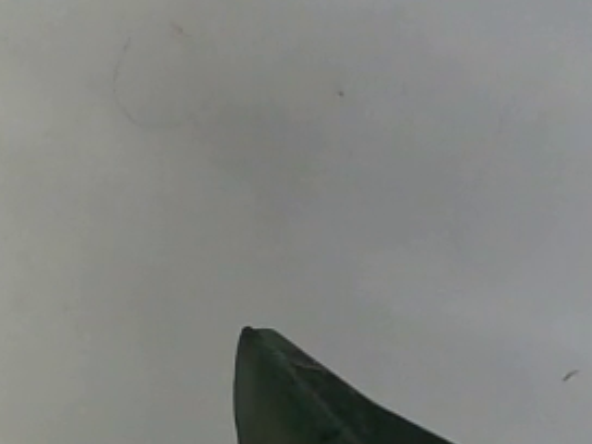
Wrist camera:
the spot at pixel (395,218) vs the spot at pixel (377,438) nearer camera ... the spot at pixel (377,438)
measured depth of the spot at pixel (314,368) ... 12 cm
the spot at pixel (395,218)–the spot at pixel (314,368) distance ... 16 cm
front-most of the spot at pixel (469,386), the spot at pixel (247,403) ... the spot at pixel (247,403)
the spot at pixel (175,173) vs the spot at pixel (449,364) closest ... the spot at pixel (175,173)
